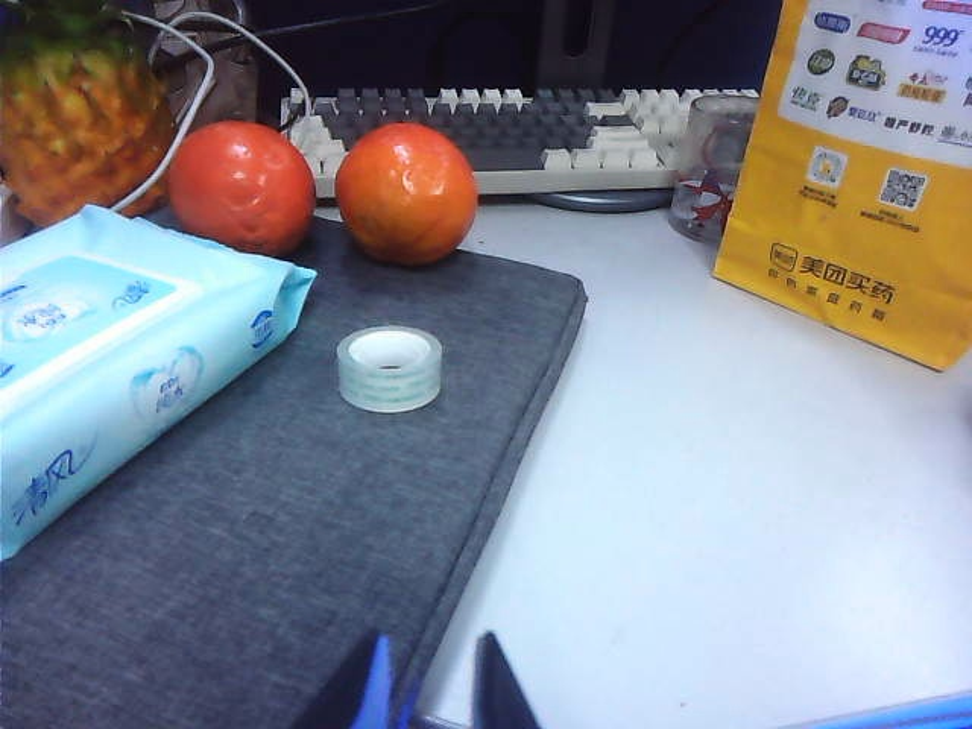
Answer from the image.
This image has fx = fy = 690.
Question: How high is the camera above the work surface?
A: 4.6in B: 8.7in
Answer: B

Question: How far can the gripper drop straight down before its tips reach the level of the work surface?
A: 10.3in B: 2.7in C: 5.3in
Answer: C

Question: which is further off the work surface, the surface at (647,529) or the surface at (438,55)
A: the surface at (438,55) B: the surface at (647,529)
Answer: A

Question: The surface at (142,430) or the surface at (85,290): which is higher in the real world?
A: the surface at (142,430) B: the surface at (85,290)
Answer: B

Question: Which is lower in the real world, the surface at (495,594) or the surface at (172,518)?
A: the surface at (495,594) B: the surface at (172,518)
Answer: A

